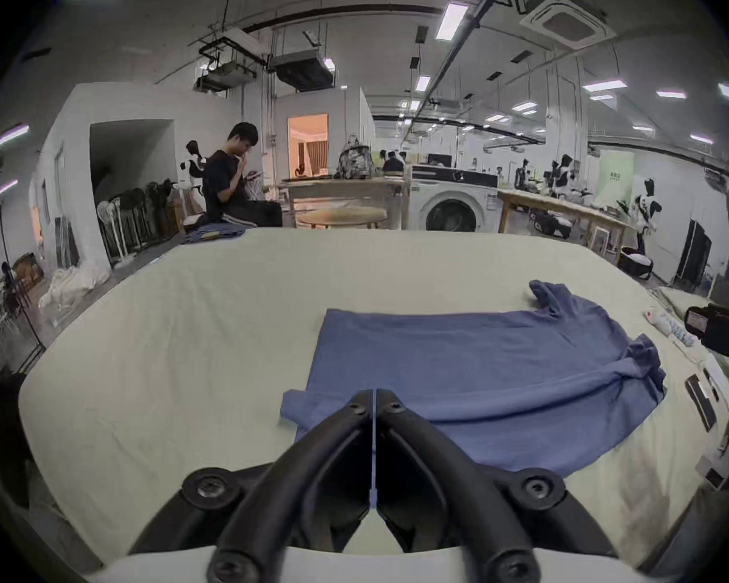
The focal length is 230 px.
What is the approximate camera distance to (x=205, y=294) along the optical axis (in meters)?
0.465

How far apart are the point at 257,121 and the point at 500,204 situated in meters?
5.990

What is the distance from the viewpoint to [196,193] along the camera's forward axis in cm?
279.0

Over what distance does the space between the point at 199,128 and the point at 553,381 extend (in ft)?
20.224

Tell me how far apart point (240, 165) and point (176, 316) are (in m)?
1.548

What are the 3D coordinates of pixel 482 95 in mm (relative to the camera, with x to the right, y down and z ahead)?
(4060, -6795, 5465)

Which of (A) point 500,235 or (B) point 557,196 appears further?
(B) point 557,196

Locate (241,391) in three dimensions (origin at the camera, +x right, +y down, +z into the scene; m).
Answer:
(-0.165, 0.135, 0.268)

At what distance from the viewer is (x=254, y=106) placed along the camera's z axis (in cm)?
421.5

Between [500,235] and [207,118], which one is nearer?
[500,235]

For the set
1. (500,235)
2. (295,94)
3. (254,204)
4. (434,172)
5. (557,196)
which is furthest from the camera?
(295,94)

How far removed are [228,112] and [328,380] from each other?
6.773m

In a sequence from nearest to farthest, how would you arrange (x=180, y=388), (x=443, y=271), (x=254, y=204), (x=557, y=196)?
(x=180, y=388) < (x=443, y=271) < (x=254, y=204) < (x=557, y=196)

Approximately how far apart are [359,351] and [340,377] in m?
0.055

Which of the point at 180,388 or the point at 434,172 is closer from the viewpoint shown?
the point at 180,388

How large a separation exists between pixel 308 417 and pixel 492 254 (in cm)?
73.4

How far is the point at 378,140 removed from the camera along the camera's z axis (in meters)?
6.839

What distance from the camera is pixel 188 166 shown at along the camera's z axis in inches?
97.64

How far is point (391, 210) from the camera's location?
167.6 cm

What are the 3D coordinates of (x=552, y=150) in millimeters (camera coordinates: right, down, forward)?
(5085, -3848, 4174)

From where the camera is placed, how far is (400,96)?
5.990 meters

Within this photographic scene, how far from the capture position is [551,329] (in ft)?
1.173

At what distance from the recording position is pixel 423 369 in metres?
0.309
